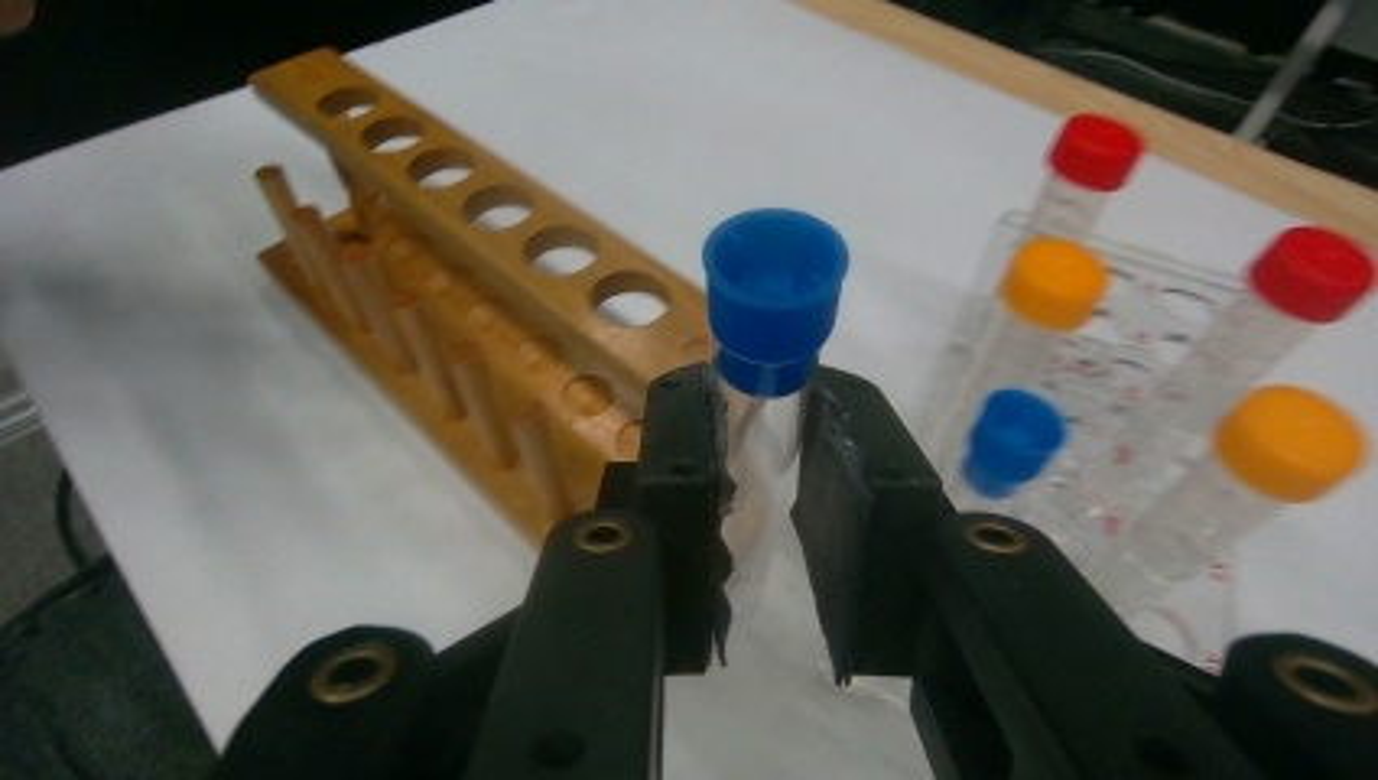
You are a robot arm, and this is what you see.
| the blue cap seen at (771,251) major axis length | 0.02 meters |
